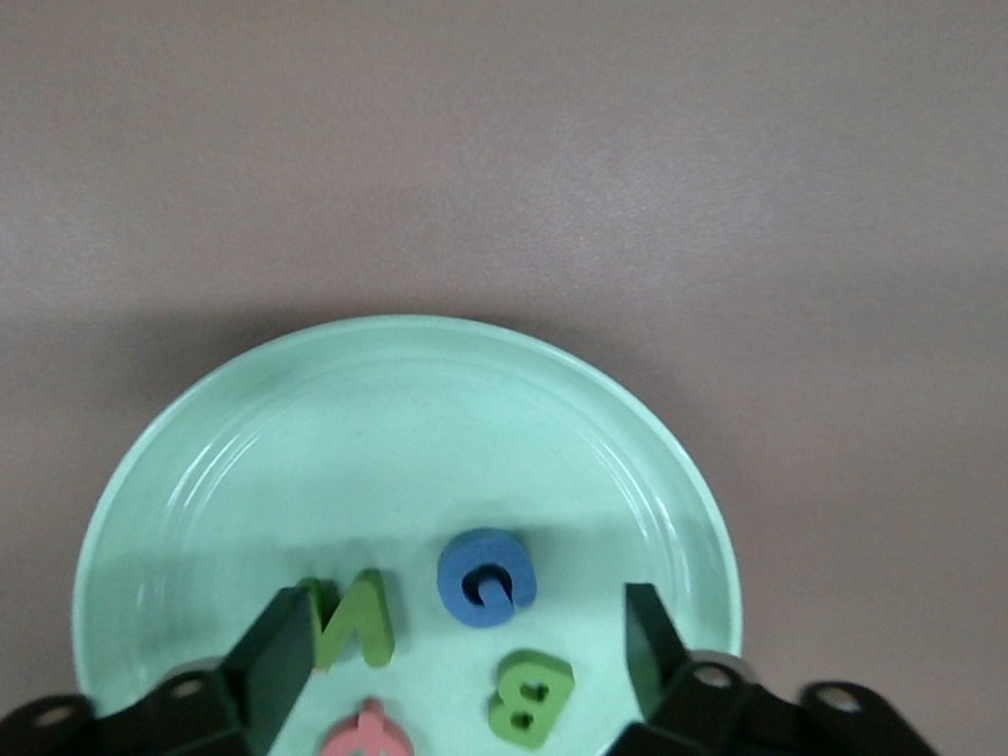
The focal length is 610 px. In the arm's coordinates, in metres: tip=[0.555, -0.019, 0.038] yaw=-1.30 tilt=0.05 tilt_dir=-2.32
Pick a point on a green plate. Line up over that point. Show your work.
Green plate: at (366, 440)
Where the gripper would land: (470, 557)
Offset right in the picture ~ -0.032 m
Offset up in the picture ~ 0.037 m
Picture right, in the arm's axes = (cos(yaw), sin(yaw)) = (cos(-1.30), sin(-1.30)) = (0.267, -0.964)
Picture up, in the arm's axes = (-sin(yaw), cos(yaw)) = (0.964, 0.267)
Move = offset right * picture right + offset up * picture up = -0.032 * (0.267, -0.964) + 0.037 * (0.964, 0.267) = (0.027, 0.041) m
Target = tip + move = (0.555, -0.019) + (0.027, 0.041) = (0.582, 0.022) m
Distance to move = sqrt(0.027**2 + 0.041**2) = 0.049 m
Already lined up (within 0.02 m)? 0.049 >= 0.02, so no
